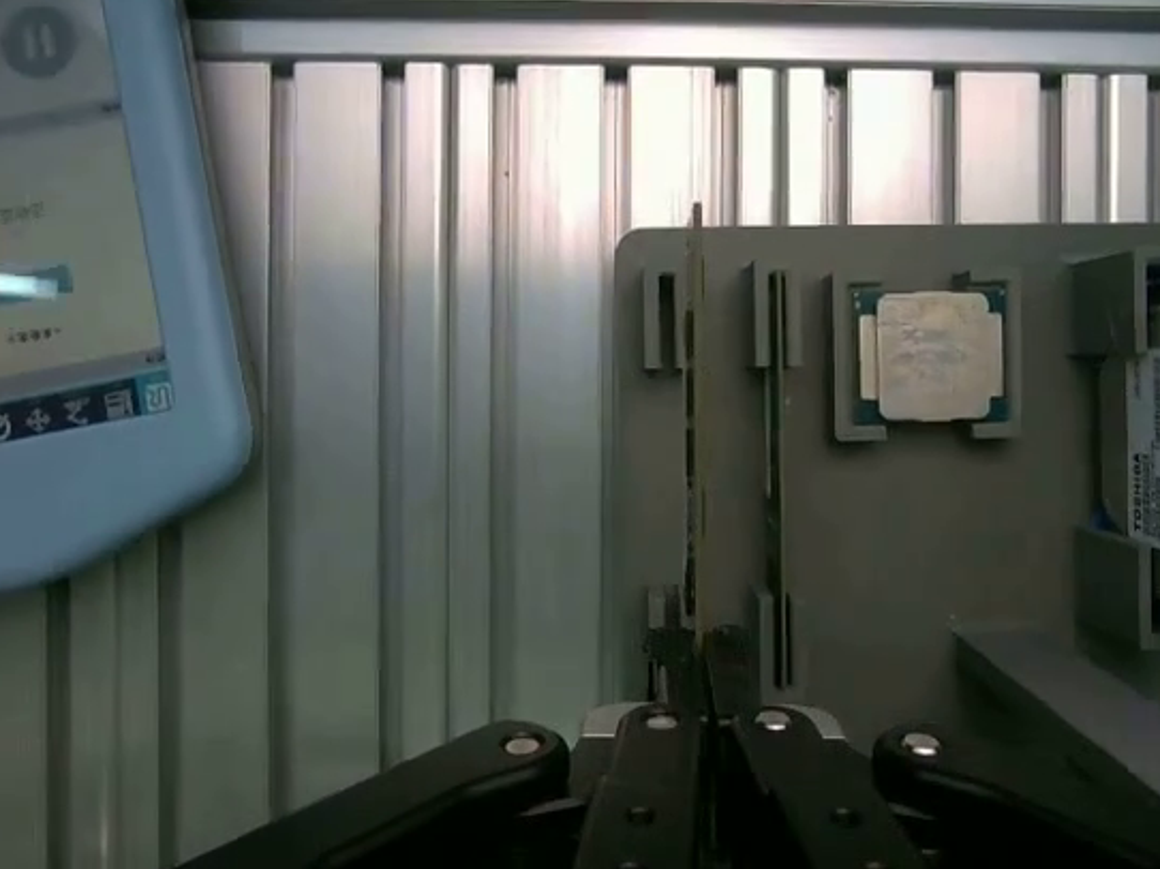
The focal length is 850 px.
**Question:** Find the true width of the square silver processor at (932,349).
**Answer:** 4.9cm.

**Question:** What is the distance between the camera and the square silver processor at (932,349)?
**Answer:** 28.3cm.

